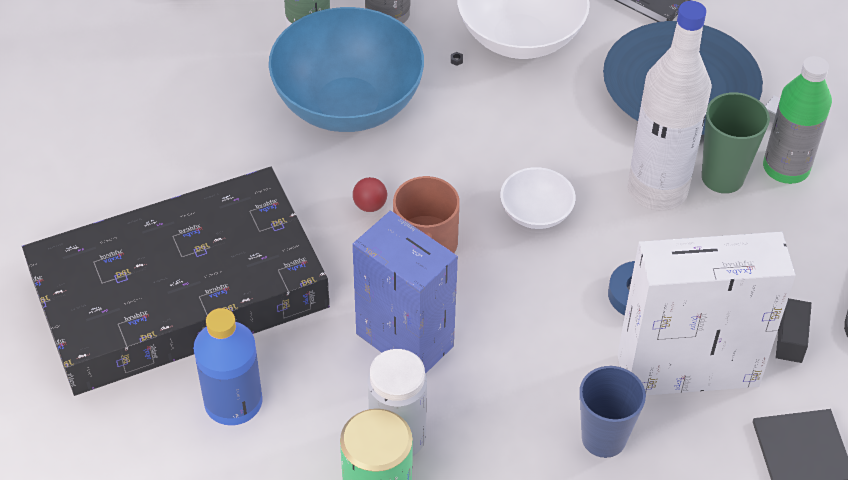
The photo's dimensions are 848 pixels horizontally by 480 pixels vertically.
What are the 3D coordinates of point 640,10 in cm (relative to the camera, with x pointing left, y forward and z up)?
(-29.7, 214.7, 31.5)

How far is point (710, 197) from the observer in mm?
1945

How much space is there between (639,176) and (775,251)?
1.016 ft

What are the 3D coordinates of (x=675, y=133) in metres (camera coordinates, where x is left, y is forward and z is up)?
(-0.292, 1.819, 0.124)

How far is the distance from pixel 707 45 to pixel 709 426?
589mm

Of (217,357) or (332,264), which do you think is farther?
(332,264)

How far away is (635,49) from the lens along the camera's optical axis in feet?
6.843

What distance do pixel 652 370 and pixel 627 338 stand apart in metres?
0.044

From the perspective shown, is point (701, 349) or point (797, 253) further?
point (797, 253)

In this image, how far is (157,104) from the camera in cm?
203.3

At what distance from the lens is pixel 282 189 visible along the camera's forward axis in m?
1.869

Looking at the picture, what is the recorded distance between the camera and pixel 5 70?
2068 millimetres

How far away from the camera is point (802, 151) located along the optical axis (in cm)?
191.2

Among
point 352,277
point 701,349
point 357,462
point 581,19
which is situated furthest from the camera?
point 581,19

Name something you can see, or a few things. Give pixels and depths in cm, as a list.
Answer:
- bottle (228, 369): 164.9 cm
- bowl (346, 68): 206.6 cm

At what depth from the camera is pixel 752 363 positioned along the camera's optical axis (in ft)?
5.679

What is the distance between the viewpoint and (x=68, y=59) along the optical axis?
208.2 cm

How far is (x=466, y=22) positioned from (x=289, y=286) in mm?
477
